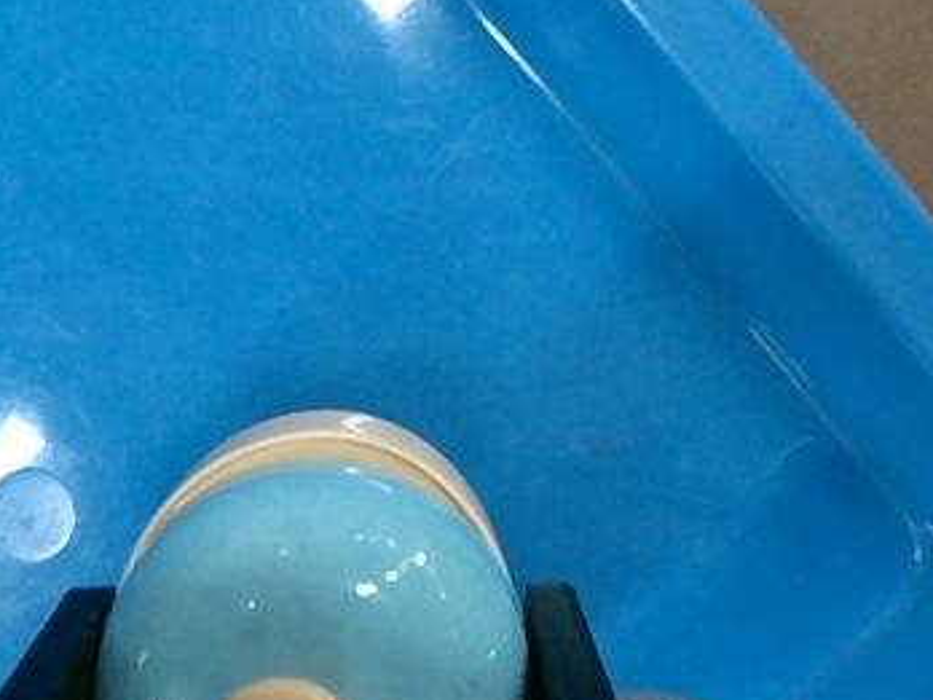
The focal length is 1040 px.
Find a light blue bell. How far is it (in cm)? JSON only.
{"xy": [317, 663], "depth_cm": 12.8}
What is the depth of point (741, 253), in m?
0.16
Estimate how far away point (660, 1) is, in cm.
14.6
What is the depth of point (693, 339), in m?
0.17
